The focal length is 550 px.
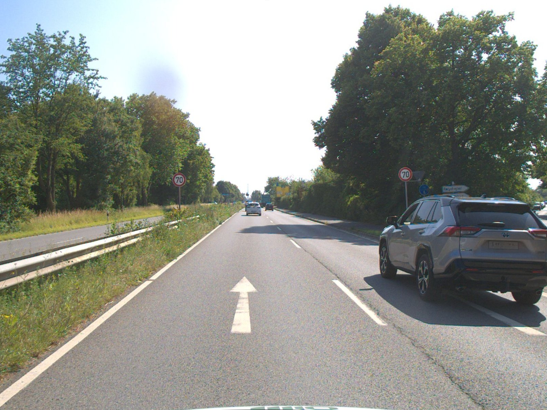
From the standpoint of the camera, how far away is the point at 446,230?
8.46 meters

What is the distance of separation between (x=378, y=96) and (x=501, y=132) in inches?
287

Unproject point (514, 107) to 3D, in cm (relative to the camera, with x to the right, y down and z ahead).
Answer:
(1307, -504, 3012)

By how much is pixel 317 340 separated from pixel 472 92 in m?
28.4

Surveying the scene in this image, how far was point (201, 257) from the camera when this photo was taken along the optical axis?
15424mm

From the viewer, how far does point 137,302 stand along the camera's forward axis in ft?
28.2

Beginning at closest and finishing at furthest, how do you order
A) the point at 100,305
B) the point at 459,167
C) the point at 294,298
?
the point at 100,305 < the point at 294,298 < the point at 459,167

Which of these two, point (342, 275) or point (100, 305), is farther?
point (342, 275)

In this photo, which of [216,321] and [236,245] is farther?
[236,245]

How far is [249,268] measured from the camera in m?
13.2

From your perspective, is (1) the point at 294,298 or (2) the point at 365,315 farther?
(1) the point at 294,298

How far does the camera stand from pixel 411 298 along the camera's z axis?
30.0ft

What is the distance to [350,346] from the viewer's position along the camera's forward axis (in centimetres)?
608

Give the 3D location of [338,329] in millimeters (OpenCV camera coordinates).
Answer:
(802, 1463, 6816)

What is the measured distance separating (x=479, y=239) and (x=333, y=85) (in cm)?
3280

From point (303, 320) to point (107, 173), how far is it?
53511 millimetres

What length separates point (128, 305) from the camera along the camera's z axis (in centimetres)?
839

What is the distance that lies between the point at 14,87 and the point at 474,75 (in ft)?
108

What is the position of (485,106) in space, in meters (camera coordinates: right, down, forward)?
(11.46, -5.06, 29.96)

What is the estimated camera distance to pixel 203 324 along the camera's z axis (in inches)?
282

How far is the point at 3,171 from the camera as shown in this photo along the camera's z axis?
30.5 metres

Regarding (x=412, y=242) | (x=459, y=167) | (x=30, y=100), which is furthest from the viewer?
(x=30, y=100)

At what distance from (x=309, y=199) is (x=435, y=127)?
45.6 metres
